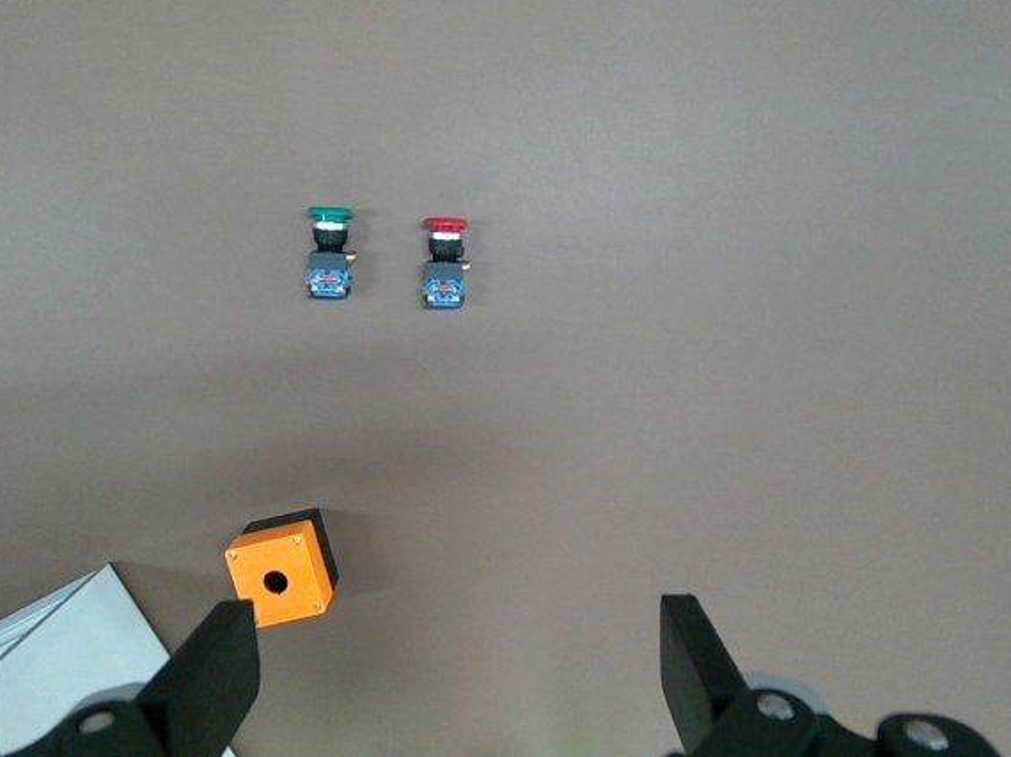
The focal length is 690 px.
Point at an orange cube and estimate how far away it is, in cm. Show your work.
Pixel: (281, 568)
Edge pixels: (270, 522), (293, 620)
Apparent size = √((293 − 270)² + (620 − 522)²) = 101 px
Real size ≈ 9.1 cm
Distance = focal length × real size ÷ apparent size = 690 × 9.1 ÷ 101 = 62.2 cm
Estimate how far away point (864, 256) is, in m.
0.638
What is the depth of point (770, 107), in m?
0.610
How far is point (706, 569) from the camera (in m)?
0.691
